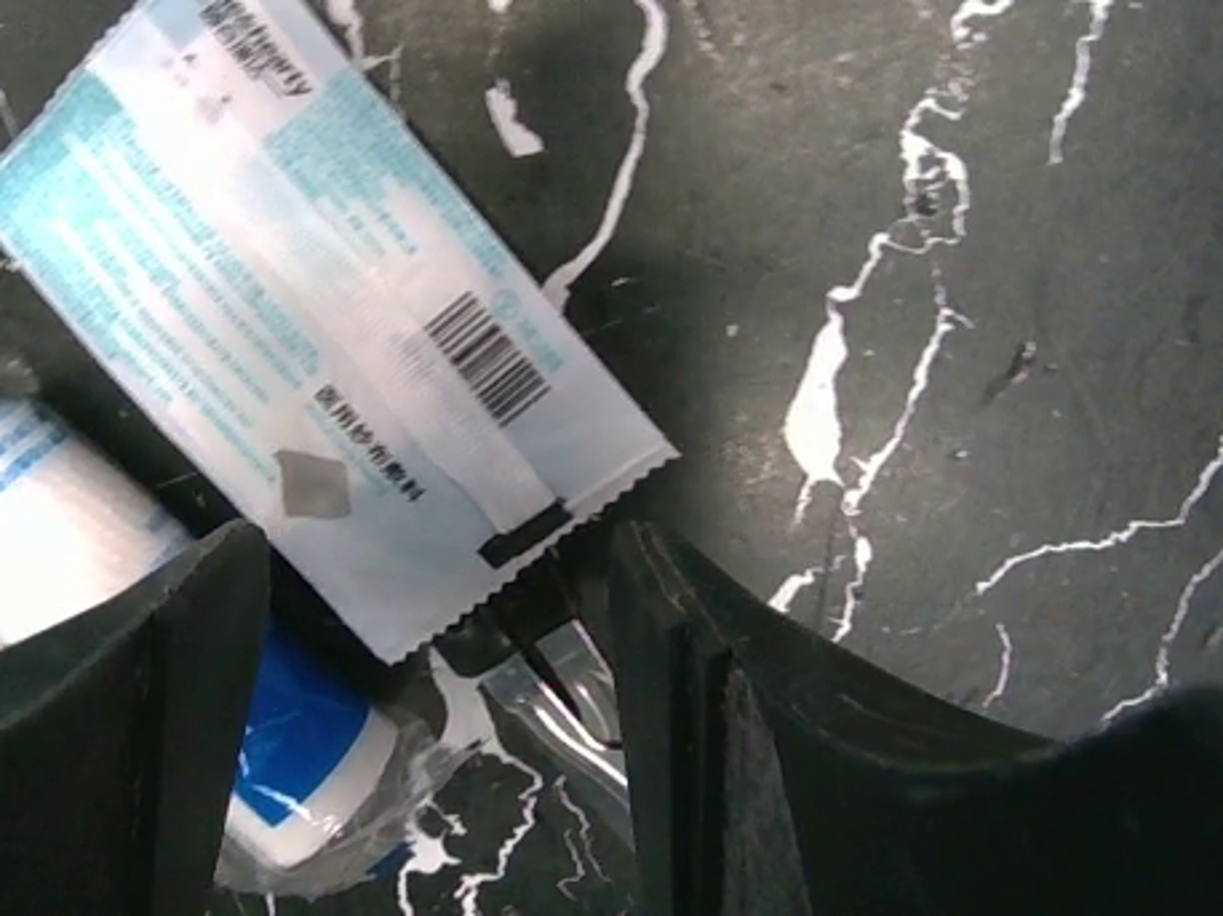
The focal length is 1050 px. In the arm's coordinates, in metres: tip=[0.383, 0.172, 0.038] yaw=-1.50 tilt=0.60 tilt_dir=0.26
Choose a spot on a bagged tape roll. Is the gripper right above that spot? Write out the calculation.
Bagged tape roll: at (20, 519)
Spot straight below the gripper: (448, 506)
Offset right in the image ≈ -0.061 m
Offset up in the image ≈ 0.000 m
Image right, in the arm's axes = (cos(yaw), sin(yaw)) = (cos(-1.50), sin(-1.50)) = (0.071, -0.997)
Image up, in the arm's axes = (-sin(yaw), cos(yaw)) = (0.997, 0.071)
Move = offset right × image right + offset up × image up = -0.061 × (0.071, -0.997) + 0.000 × (0.997, 0.071) = (-0.004, 0.061) m
New position = tip + move = (0.383, 0.172) + (-0.004, 0.061) = (0.379, 0.233) m
Distance to move = √((-0.004)² + 0.061²) = 0.061 m
Lined up (within 0.02 m)? 0.061 ≥ 0.02, so no
